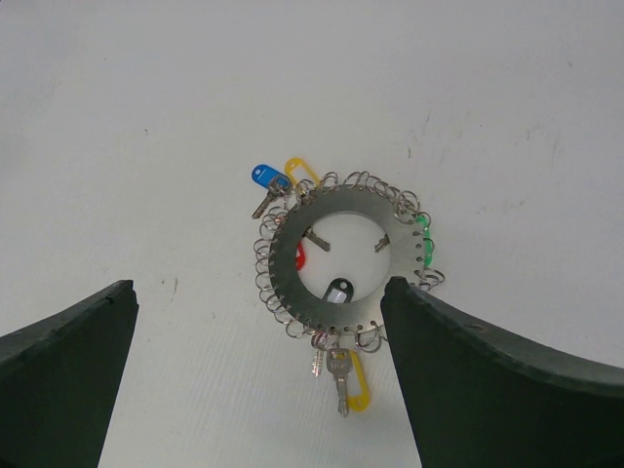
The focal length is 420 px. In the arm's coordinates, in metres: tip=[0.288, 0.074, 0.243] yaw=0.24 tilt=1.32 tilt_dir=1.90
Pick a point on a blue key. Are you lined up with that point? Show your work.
Blue key: pixel (263, 175)
Where the gripper would land if lowered vertically: (354, 365)
Error right in the image: about -0.077 m
Error up in the image: about 0.197 m
Image right, in the arm's axes = (cos(yaw), sin(yaw)) = (cos(0.24), sin(0.24)) = (0.971, 0.238)
Image up, in the arm's axes = (-sin(yaw), cos(yaw)) = (-0.238, 0.971)
Move = error right * image right + error up * image up = -0.077 * (0.971, 0.238) + 0.197 * (-0.238, 0.971) = (-0.122, 0.173) m
Target = tip + move = (0.288, 0.074) + (-0.122, 0.173) = (0.166, 0.247) m
Length of the move = sqrt((-0.122)^2 + 0.173^2) = 0.212 m
Lined up (within 0.02 m)? 0.212 >= 0.02, so no
